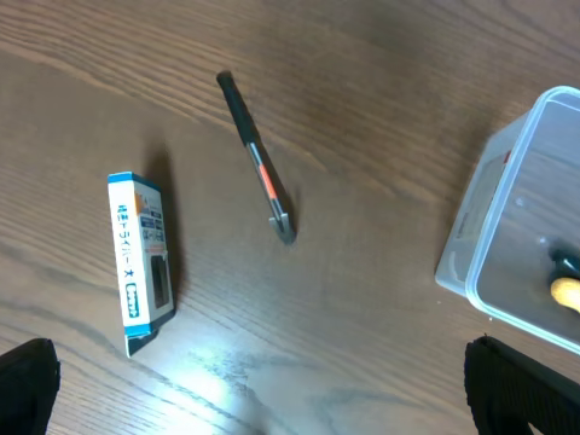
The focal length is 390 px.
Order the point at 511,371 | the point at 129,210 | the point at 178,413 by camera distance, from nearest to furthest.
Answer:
1. the point at 511,371
2. the point at 129,210
3. the point at 178,413

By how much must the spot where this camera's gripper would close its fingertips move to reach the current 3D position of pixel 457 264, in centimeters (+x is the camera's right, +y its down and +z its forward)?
(14.7, 0.6, 24.5)

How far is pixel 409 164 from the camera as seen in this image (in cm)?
40.3

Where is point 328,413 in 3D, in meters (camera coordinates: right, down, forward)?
(0.037, 0.191, 0.381)

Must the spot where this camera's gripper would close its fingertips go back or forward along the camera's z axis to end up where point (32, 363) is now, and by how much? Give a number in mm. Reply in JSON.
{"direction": "back", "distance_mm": 20}

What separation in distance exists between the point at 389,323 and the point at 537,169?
216mm

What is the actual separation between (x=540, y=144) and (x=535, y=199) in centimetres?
5.8

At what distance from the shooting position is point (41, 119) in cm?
39.5

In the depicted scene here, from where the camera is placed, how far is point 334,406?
38.2 cm

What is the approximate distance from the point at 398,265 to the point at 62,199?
13.62 inches

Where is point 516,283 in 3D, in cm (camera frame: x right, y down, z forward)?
(22.4, 6.5, 39.6)

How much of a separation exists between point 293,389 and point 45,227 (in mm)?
297

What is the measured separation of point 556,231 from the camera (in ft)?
1.317

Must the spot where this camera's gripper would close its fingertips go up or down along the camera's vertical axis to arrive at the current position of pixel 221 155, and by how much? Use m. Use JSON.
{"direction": "up", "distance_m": 0.097}

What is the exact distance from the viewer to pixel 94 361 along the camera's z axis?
37.8cm

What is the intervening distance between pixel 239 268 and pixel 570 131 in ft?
1.198

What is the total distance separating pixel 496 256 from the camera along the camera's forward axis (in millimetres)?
397

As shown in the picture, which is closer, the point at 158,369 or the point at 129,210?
the point at 129,210

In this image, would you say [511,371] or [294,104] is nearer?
[511,371]

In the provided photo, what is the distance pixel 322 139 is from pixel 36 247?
1.017 feet

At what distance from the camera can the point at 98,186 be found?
1.283 ft

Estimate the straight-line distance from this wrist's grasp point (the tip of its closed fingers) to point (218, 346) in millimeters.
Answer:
309

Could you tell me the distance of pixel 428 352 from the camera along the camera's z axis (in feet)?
1.274

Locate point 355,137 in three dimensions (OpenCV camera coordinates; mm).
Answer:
(66, -82, 404)

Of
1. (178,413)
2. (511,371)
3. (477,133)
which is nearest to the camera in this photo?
(511,371)

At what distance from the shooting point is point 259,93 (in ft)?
1.326

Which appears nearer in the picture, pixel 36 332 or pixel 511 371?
pixel 511 371
